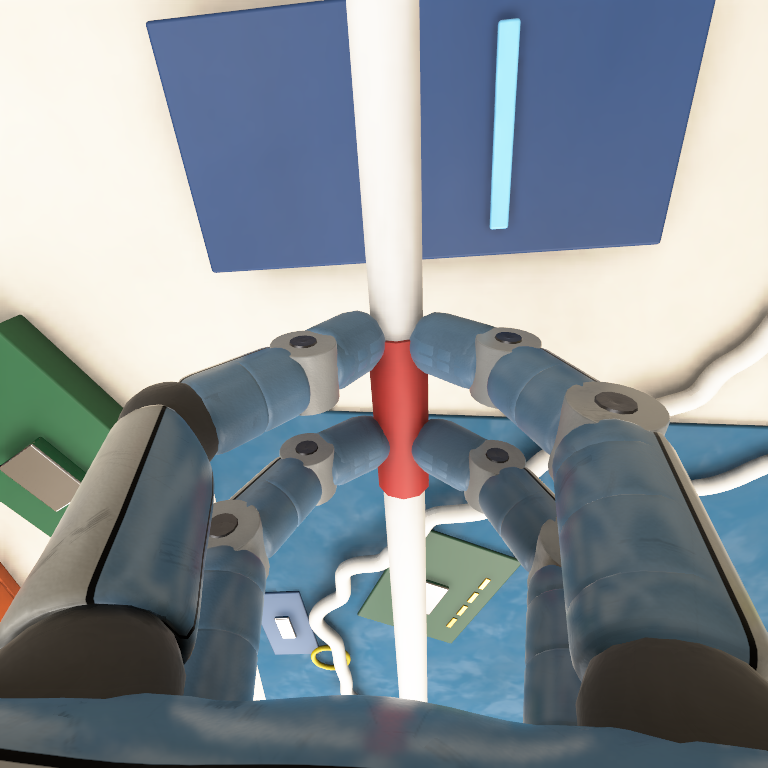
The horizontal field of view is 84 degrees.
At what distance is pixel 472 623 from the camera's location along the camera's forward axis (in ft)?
1.59

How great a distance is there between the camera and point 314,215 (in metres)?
0.24

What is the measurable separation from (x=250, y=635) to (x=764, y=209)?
363mm

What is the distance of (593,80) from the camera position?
203 millimetres

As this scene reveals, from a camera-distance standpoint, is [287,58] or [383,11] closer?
[383,11]

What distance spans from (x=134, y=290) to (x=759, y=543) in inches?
23.27

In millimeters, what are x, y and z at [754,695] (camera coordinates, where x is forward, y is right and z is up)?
(37, 32, -27)

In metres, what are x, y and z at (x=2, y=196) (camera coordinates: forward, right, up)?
(0.291, -0.261, 0.128)

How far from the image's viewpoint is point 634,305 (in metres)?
0.30

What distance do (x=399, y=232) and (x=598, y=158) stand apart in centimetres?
17.2

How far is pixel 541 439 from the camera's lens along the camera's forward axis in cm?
8.7

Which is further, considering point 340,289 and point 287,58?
point 340,289

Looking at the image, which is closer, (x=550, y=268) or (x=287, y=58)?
(x=287, y=58)

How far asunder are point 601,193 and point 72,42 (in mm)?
313

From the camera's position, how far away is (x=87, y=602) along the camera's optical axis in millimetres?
44

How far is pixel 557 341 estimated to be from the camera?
32.0 cm

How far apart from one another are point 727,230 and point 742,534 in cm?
29.1

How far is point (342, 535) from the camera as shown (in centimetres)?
42.8

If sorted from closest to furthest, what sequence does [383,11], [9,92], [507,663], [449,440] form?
[383,11] < [449,440] < [9,92] < [507,663]

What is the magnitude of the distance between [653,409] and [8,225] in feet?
1.32

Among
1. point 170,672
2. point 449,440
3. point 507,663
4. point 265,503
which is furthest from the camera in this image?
point 507,663

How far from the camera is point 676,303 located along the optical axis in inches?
11.88

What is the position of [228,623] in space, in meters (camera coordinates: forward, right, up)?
(0.080, -0.029, -0.045)
